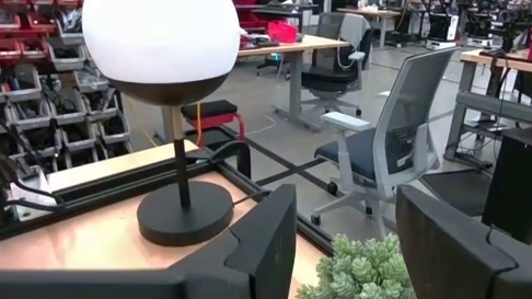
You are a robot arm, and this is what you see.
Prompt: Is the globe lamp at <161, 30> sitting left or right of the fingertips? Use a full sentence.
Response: The globe lamp at <161, 30> lies to the gripper's left.

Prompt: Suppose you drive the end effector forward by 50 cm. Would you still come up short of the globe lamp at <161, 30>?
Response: no

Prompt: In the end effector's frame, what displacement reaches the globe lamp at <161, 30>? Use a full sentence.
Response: In the end effector's own frame, reaching the globe lamp at <161, 30> takes a move of 18.5 cm left, 3.1 cm up and 33.1 cm forward.

